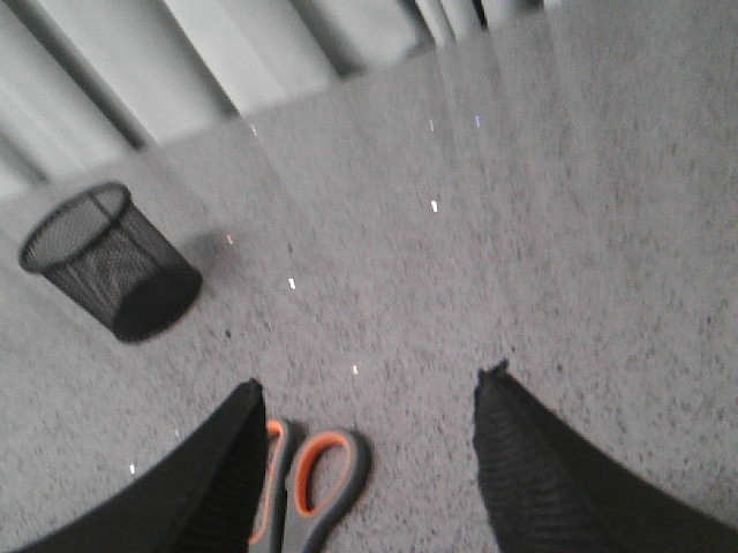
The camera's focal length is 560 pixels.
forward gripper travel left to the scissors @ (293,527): 120 millimetres
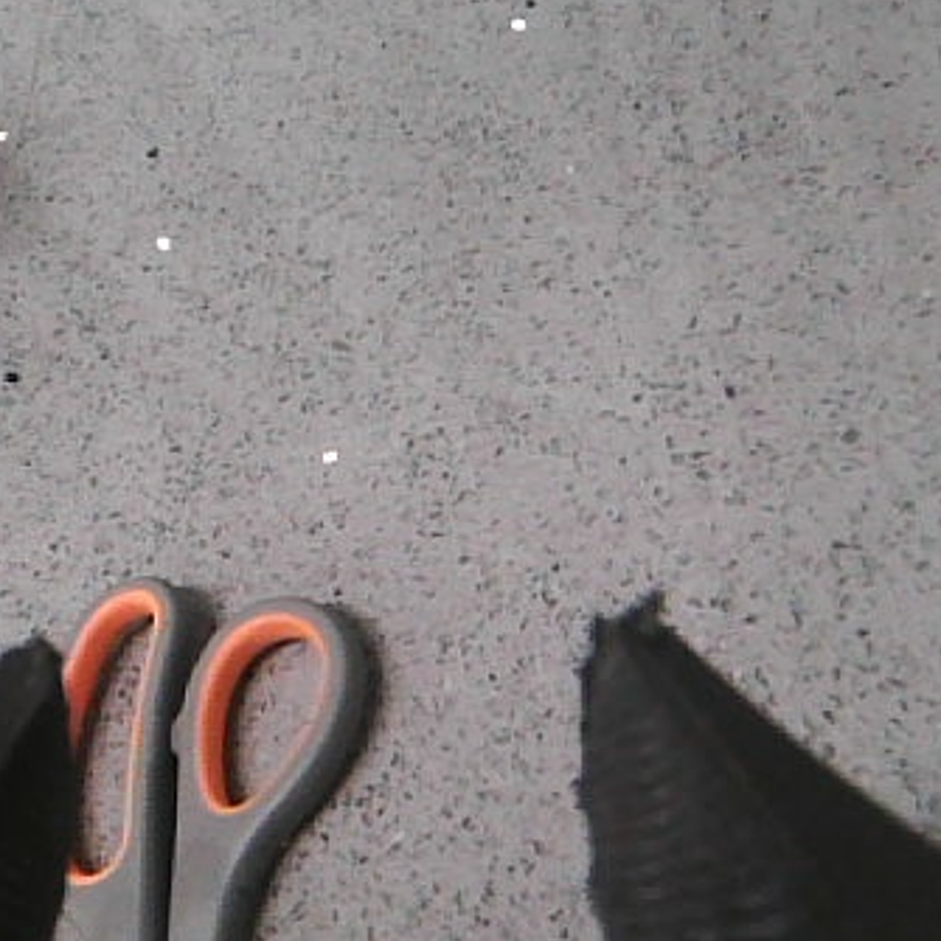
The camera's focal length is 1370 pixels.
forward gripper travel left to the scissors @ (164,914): 121 millimetres
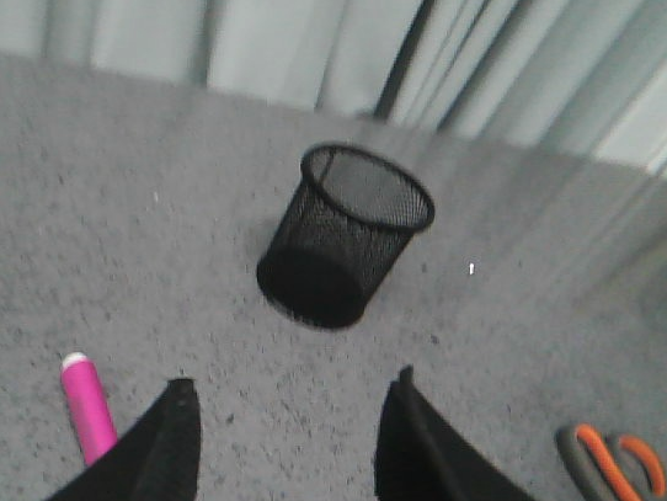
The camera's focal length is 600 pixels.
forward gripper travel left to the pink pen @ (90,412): 138 millimetres
